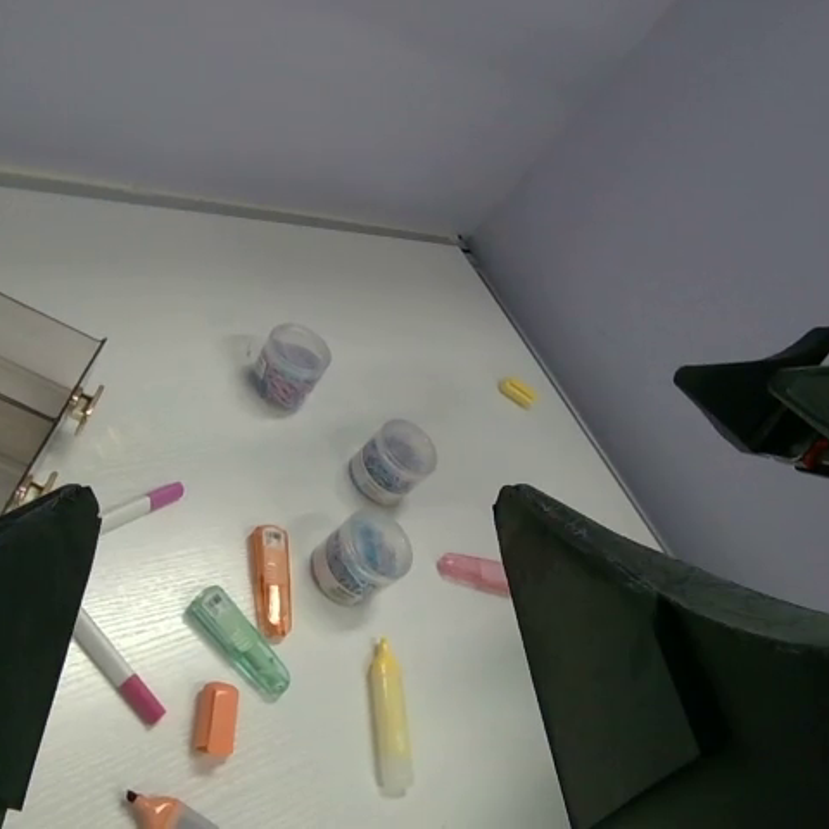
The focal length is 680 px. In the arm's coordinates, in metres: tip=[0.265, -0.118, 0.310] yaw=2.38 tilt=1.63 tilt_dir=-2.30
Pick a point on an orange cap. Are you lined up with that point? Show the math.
Orange cap: pixel (218, 703)
Going straight down, the gripper lands at: (29, 804)
Error right in the picture ≈ 0.093 m
Error up in the picture ≈ 0.064 m
Picture right, in the arm's axes = (cos(yaw), sin(yaw)) = (cos(2.38), sin(2.38)) = (-0.724, 0.690)
Picture up, in the arm's axes = (-sin(yaw), cos(yaw)) = (-0.690, -0.724)
Move = error right · picture right + error up · picture up = 0.093 · (-0.724, 0.690) + 0.064 · (-0.690, -0.724) = (-0.111, 0.018) m
Goal = tip + move = (0.265, -0.118) + (-0.111, 0.018) = (0.154, -0.100) m
Length of the move = √((-0.111)² + 0.018²) = 0.112 m
Lined up (within 0.02 m)? 0.112 ≥ 0.02, so no
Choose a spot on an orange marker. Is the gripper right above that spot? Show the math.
Orange marker: pixel (268, 539)
Going straight down, the gripper lands at: (29, 804)
Error right in the picture ≈ 0.118 m
Error up in the picture ≈ 0.187 m
Picture right, in the arm's axes = (cos(yaw), sin(yaw)) = (cos(2.38), sin(2.38)) = (-0.724, 0.690)
Picture up, in the arm's axes = (-sin(yaw), cos(yaw)) = (-0.690, -0.724)
Move = error right · picture right + error up · picture up = 0.118 · (-0.724, 0.690) + 0.187 · (-0.690, -0.724) = (-0.214, -0.054) m
Goal = tip + move = (0.265, -0.118) + (-0.214, -0.054) = (0.051, -0.172) m
Length of the move = √((-0.214)² + (-0.054)²) = 0.221 m
Lined up (within 0.02 m)? 0.221 ≥ 0.02, so no
